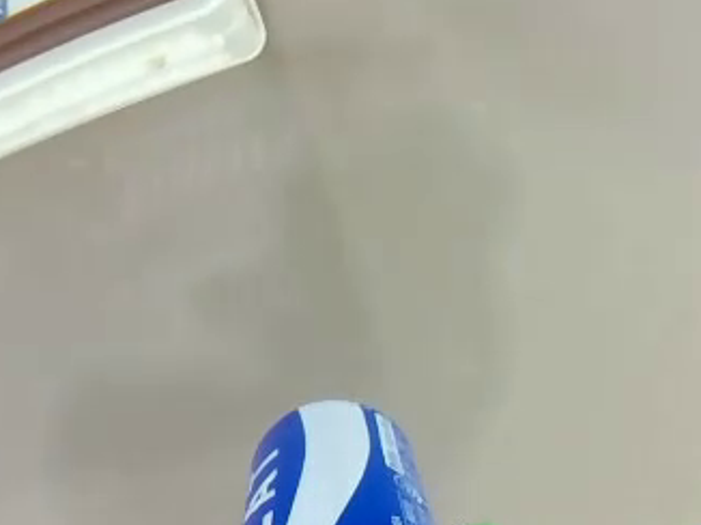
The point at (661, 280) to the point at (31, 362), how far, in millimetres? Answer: 371 millimetres
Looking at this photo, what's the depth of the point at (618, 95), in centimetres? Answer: 43.5 centimetres
